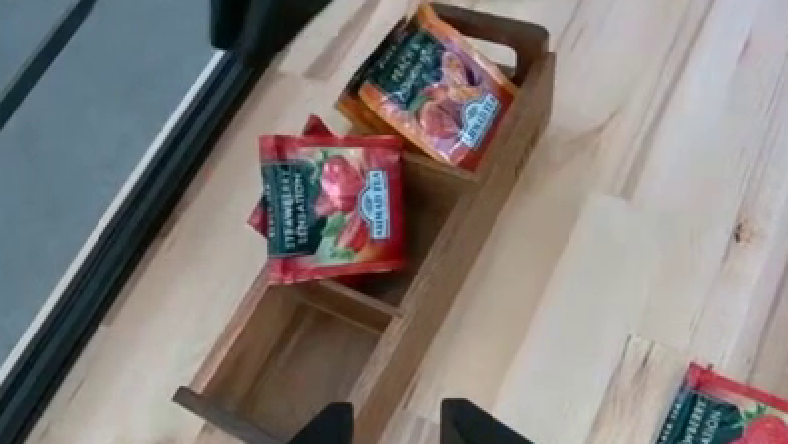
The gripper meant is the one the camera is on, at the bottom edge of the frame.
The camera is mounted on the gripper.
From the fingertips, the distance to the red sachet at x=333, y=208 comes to two hundred four millimetres.
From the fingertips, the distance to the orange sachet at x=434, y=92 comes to two hundred forty-seven millimetres.
